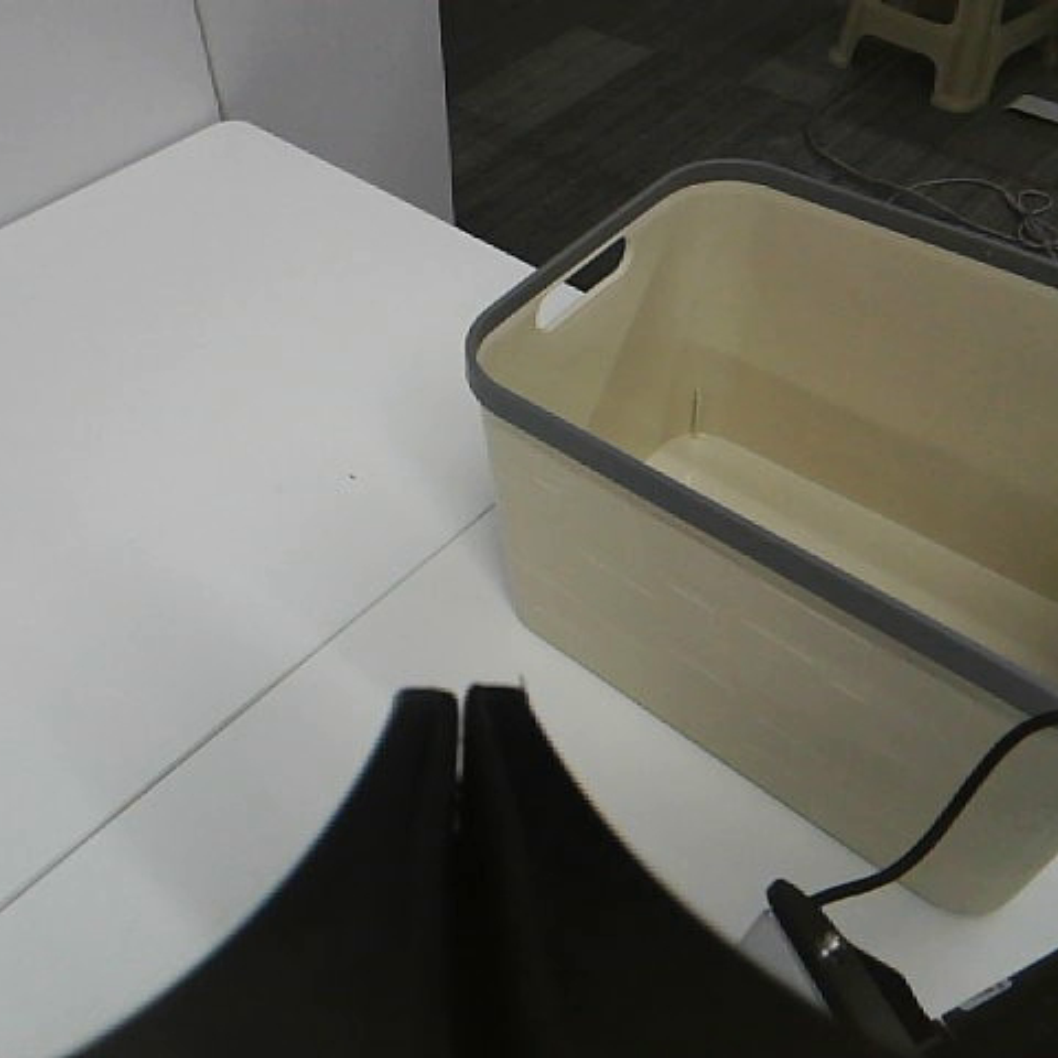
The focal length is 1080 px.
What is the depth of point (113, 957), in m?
0.561
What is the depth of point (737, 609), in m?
0.490
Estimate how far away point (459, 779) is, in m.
0.098
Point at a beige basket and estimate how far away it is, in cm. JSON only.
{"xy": [702, 596], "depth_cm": 50.6}
